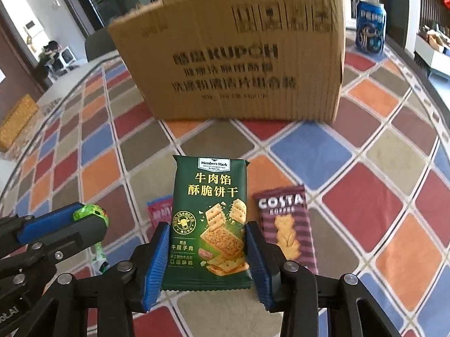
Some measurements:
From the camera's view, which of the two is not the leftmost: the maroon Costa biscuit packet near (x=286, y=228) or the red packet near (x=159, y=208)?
The maroon Costa biscuit packet.
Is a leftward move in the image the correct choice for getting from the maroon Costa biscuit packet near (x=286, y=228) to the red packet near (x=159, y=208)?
Yes.
